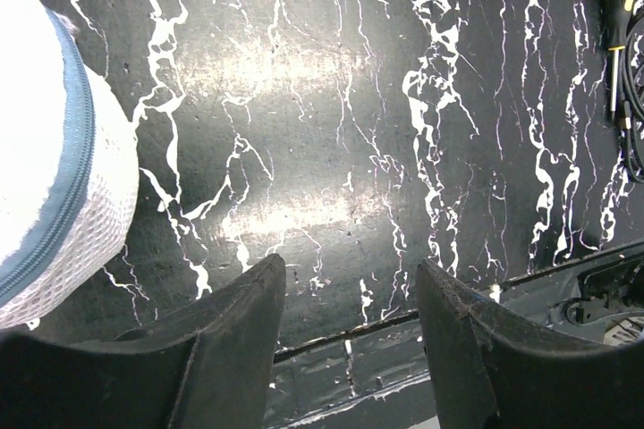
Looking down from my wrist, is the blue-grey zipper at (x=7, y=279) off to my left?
Yes
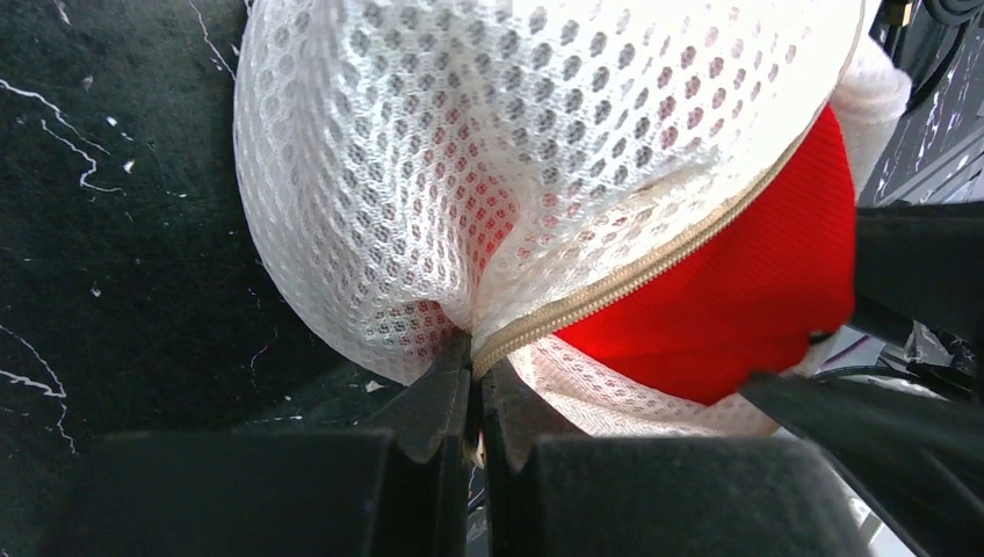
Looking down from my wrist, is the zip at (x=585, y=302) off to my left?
No
